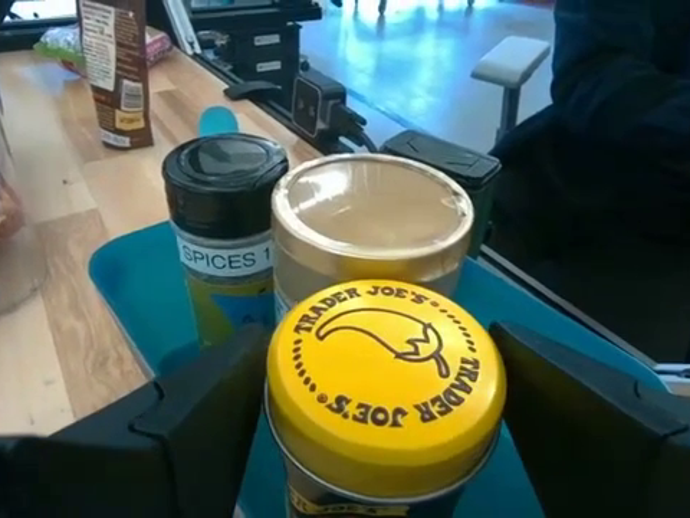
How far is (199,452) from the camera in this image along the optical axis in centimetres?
6.7

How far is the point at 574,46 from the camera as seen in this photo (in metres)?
0.687

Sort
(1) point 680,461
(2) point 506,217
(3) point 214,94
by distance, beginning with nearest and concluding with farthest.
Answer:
1. (1) point 680,461
2. (3) point 214,94
3. (2) point 506,217

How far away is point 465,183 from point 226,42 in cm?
66.1

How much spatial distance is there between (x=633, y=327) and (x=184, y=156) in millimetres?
725

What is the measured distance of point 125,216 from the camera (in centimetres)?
32.1

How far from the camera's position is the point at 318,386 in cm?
8.4

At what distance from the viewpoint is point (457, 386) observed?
84mm

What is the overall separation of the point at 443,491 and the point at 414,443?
0.012 meters

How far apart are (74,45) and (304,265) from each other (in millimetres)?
531

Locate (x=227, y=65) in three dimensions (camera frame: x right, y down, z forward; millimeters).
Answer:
(-194, -319, 768)

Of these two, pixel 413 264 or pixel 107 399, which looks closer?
pixel 413 264

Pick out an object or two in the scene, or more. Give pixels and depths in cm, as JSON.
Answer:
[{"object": "spice jar", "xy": [223, 216], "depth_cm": 15.4}, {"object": "yellow-lidded jar", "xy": [384, 379], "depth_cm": 8.5}, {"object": "tan-lidded jar", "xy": [371, 219], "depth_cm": 13.3}]

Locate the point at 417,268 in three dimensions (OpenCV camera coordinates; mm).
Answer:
(18, 2, 119)

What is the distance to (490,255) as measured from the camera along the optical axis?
11.89 inches

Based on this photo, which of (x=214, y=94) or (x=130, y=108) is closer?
(x=130, y=108)

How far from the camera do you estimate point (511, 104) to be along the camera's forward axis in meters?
0.970

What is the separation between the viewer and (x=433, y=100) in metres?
2.981
